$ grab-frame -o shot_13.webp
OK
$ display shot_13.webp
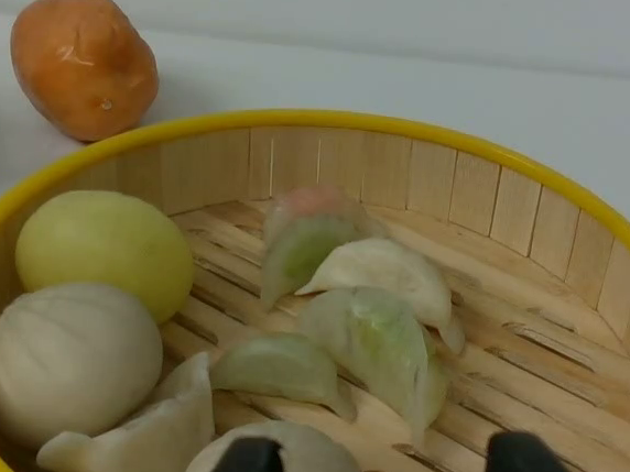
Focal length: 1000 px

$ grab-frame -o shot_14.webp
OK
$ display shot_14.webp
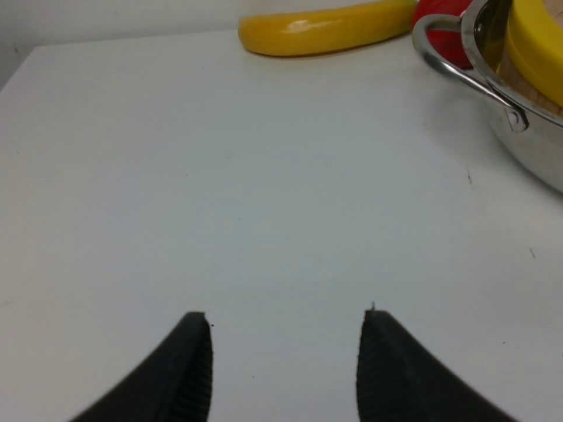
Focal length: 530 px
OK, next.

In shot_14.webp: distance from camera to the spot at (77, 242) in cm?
Approx. 33.5 cm
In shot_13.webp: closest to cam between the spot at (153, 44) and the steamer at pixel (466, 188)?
The steamer at pixel (466, 188)
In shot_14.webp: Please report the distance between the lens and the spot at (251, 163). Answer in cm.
Approx. 38.0 cm
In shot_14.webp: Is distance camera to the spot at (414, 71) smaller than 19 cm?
No
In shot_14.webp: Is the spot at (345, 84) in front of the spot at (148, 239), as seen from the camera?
No
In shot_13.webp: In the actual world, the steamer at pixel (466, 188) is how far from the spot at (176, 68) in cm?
Approx. 23.1 cm
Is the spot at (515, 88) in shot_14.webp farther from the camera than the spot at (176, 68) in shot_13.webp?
No
